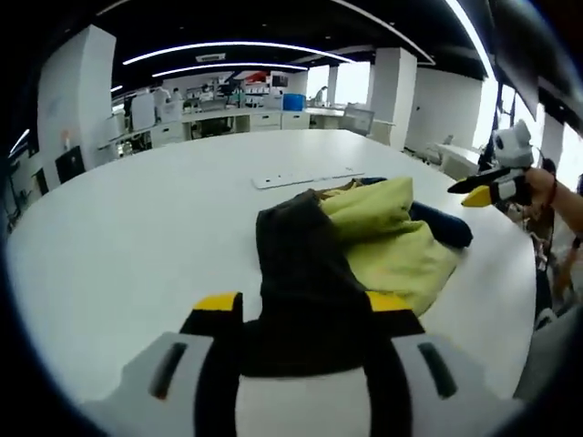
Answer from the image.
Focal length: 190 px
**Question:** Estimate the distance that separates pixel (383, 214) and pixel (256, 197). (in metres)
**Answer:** approx. 0.231 m

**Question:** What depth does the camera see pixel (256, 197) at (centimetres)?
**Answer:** approx. 35.6 cm

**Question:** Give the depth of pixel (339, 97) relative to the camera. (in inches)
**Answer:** approx. 203.1 in

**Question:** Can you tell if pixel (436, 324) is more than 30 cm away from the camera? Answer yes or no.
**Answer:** no

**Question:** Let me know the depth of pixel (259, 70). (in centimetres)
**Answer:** approx. 502.5 cm

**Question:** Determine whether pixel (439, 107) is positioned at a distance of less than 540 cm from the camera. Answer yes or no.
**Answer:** yes

